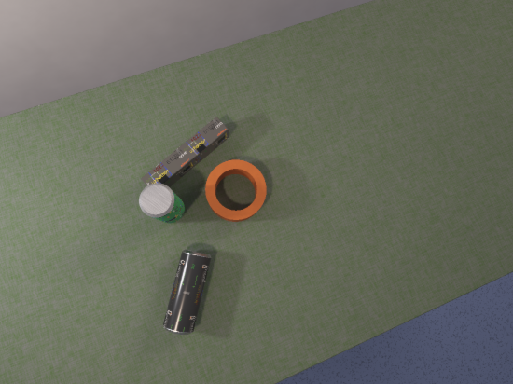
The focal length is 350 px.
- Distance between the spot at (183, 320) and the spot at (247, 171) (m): 0.27
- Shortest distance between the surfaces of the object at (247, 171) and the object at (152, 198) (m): 0.04
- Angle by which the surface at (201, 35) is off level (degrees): 90
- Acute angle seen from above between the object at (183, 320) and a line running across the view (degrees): 78
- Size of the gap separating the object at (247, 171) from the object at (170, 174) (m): 0.04
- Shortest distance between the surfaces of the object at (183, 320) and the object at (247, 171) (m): 0.07
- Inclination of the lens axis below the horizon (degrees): 80
